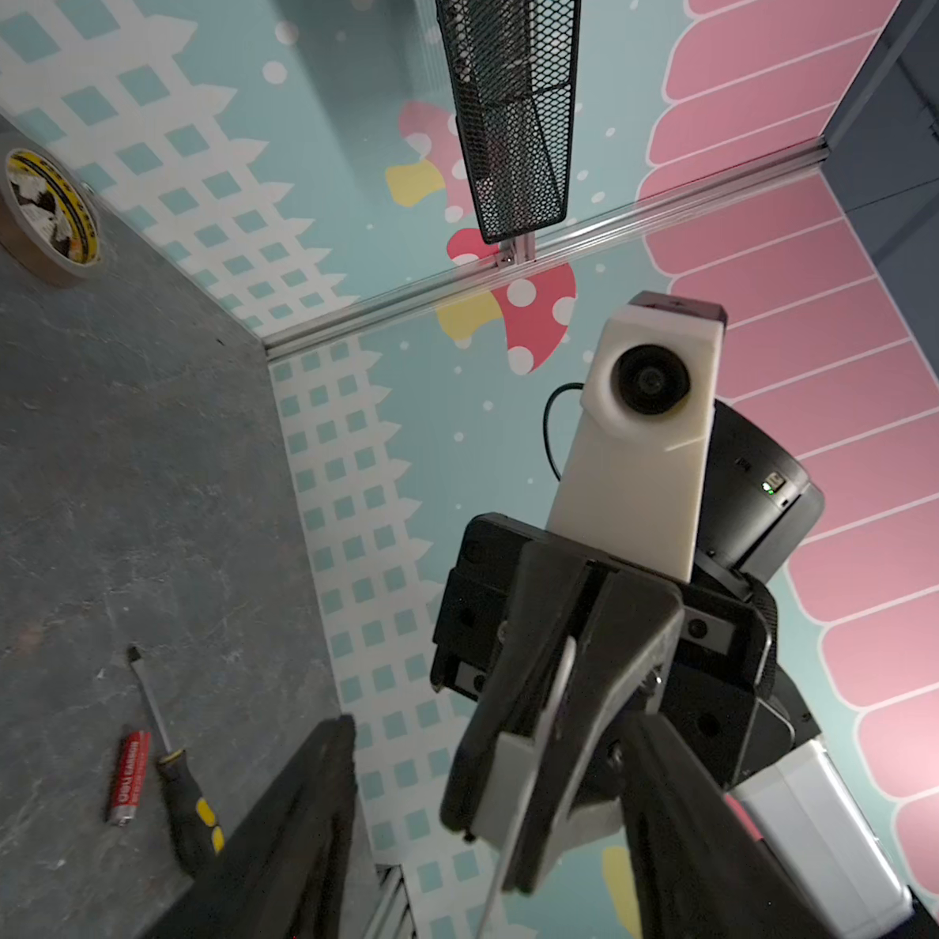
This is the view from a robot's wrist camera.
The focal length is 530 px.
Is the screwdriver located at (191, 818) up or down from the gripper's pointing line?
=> down
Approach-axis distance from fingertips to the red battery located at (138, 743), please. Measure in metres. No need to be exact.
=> around 0.16 m
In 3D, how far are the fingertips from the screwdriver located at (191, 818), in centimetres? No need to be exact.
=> around 37 cm
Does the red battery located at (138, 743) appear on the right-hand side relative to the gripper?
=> no
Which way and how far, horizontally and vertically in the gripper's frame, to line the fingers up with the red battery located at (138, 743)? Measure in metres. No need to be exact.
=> left: 0.22 m, down: 0.22 m
